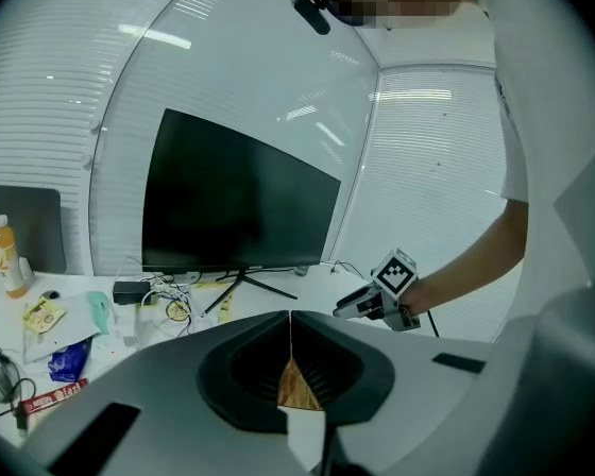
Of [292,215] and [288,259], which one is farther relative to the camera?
[288,259]

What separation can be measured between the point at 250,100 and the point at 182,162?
14.00 inches

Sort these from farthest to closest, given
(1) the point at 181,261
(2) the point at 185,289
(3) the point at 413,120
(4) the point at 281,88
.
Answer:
(3) the point at 413,120 > (4) the point at 281,88 > (2) the point at 185,289 > (1) the point at 181,261

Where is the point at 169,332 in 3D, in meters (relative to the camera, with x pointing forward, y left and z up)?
(0.263, 0.275, -0.208)

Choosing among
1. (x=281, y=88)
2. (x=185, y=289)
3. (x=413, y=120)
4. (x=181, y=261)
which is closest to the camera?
(x=181, y=261)

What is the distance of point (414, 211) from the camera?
2.642 ft

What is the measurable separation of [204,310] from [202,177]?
0.34 metres

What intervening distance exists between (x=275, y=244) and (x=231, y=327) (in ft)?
1.41

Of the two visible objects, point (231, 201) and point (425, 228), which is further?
point (425, 228)

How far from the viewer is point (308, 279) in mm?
756

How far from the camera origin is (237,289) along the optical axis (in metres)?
0.51

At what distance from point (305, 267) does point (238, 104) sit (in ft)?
2.37

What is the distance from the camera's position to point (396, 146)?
0.85m

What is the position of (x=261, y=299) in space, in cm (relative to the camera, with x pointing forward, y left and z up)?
(51.2, 11.8, -20.6)

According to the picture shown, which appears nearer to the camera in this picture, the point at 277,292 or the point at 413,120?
the point at 277,292

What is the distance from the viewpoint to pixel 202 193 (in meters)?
0.32

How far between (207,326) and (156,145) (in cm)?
41.7

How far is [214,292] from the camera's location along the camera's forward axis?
17.82 inches

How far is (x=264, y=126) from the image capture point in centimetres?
49.9

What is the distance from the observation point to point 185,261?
1.106ft

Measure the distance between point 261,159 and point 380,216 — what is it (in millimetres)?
844

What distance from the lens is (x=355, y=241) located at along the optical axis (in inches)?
42.16

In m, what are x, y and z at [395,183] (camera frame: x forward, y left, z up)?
(0.876, -0.609, 0.334)
